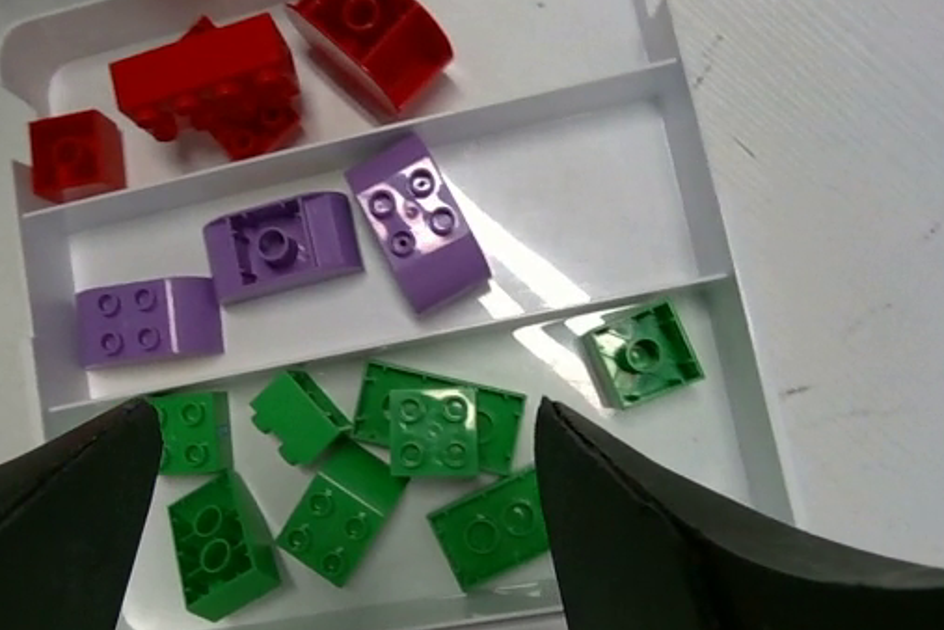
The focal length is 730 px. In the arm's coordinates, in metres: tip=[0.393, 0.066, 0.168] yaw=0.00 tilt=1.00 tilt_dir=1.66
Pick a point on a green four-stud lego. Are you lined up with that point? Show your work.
Green four-stud lego: at (432, 420)
Where the gripper would land if lowered vertically: (402, 416)
Offset right in the image ≈ 0.011 m
Offset up in the image ≈ -0.001 m
Image right, in the arm's axes = (cos(yaw), sin(yaw)) = (cos(0.00), sin(0.00)) = (1.000, 0.000)
Image up, in the arm's axes = (-sin(yaw), cos(yaw)) = (0.000, 1.000)
Move = offset right × image right + offset up × image up = 0.011 × (1.000, 0.000) + (-0.001) × (0.000, 1.000) = (0.011, -0.001) m
Target = tip + move = (0.393, 0.066) + (0.011, -0.001) = (0.404, 0.065) m
Distance to move = √(0.011² + (-0.001)²) = 0.011 m
Lined up (within 0.02 m)? 0.011 < 0.02, so yes
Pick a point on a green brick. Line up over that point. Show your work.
Green brick: at (490, 532)
Where the gripper would land if lowered vertically: (402, 416)
Offset right in the image ≈ 0.032 m
Offset up in the image ≈ -0.044 m
Image right, in the arm's axes = (cos(yaw), sin(yaw)) = (cos(0.00), sin(0.00)) = (1.000, 0.000)
Image up, in the arm's axes = (-sin(yaw), cos(yaw)) = (0.000, 1.000)
Move = offset right × image right + offset up × image up = 0.032 × (1.000, 0.000) + (-0.044) × (0.000, 1.000) = (0.032, -0.044) m
Target = tip + move = (0.393, 0.066) + (0.032, -0.044) = (0.425, 0.022) m
Distance to move = √(0.032² + (-0.044)²) = 0.054 m
Lined up before the move (within 0.02 m)? 0.054 ≥ 0.02, so no
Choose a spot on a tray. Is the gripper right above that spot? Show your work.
Tray: at (559, 129)
Where the gripper would land if lowered vertically: (402, 416)
Offset right in the image ≈ 0.061 m
Offset up in the image ≈ 0.117 m
Image right, in the arm's axes = (cos(yaw), sin(yaw)) = (cos(0.00), sin(0.00)) = (1.000, 0.000)
Image up, in the arm's axes = (-sin(yaw), cos(yaw)) = (0.000, 1.000)
Move = offset right × image right + offset up × image up = 0.061 × (1.000, 0.000) + 0.117 × (0.000, 1.000) = (0.061, 0.117) m
Target = tip + move = (0.393, 0.066) + (0.061, 0.117) = (0.454, 0.183) m
Distance to move = √(0.061² + 0.117²) = 0.132 m
Lined up (within 0.02 m)? 0.132 ≥ 0.02, so no
